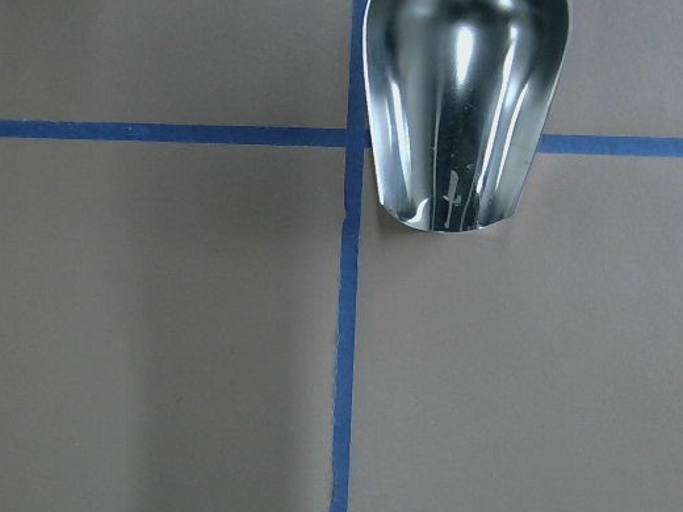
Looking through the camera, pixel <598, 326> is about 32.9 centimetres away.
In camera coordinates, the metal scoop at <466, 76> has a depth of 30.0 centimetres.
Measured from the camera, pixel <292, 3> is 33.1 centimetres away.
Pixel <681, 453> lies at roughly 33.0 centimetres from the camera.
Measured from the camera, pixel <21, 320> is 34.8 centimetres away.
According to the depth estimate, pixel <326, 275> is 33.7 centimetres from the camera.
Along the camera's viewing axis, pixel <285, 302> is 33.9 centimetres out.
